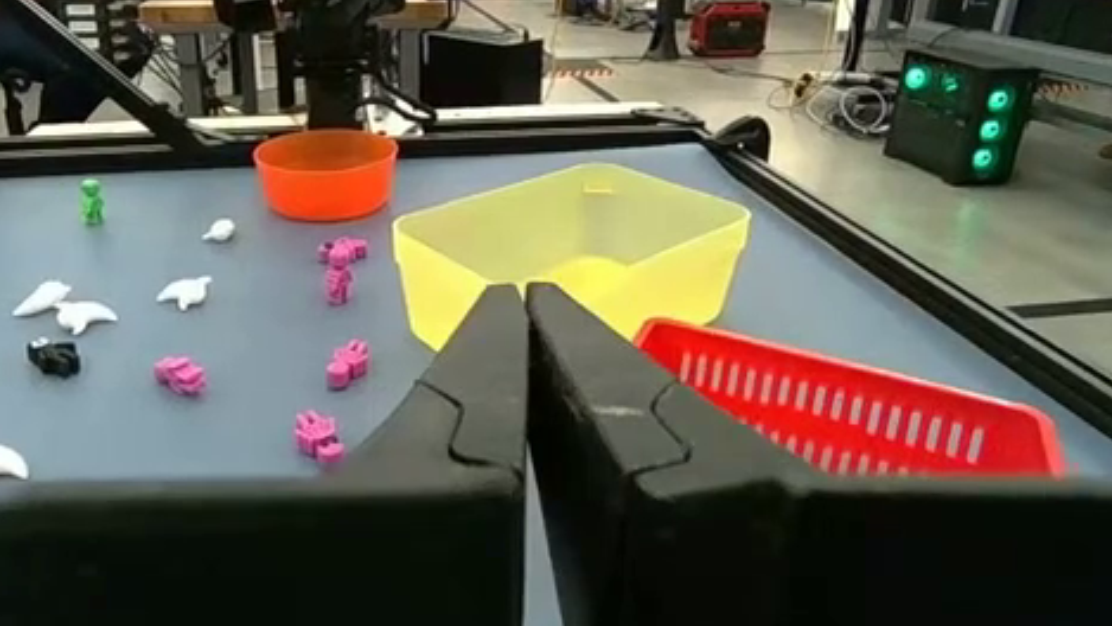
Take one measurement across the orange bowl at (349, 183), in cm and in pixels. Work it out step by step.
Real size ≈ 10.3 cm
Opposite edges: (259, 175), (392, 175)
Size in the image = 392 − 259 = 133 px
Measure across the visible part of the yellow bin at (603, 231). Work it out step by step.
Real size ≈ 19.5 cm
Opposite edges: (400, 264), (743, 242)
Size in the image = √((743 − 400)² + (264 − 242)²) = 344 px
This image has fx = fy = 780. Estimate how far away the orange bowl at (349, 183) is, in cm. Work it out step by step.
Distance from the camera = focal length × real size ÷ size in the image = 780 × 10.3 ÷ 133 = 60.4 cm
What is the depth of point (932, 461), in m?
0.31
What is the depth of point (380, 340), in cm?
44.5
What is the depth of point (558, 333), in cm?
8.8
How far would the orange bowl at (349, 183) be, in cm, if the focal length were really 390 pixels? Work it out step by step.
Distance from the camera = focal length × real size ÷ size in the image = 390 × 10.3 ÷ 133 = 30.2 cm
